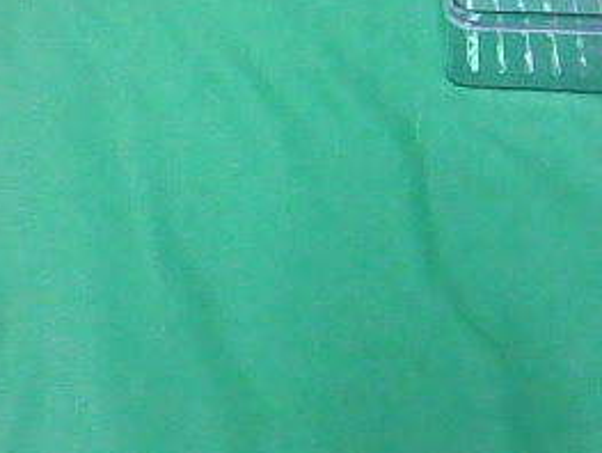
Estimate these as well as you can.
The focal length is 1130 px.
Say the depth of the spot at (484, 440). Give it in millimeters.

382

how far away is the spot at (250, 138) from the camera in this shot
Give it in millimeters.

440

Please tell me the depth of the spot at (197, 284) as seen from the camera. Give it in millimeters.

407

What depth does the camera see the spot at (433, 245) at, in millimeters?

418

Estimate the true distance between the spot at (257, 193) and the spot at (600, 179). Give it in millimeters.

131

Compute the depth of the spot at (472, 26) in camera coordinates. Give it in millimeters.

431

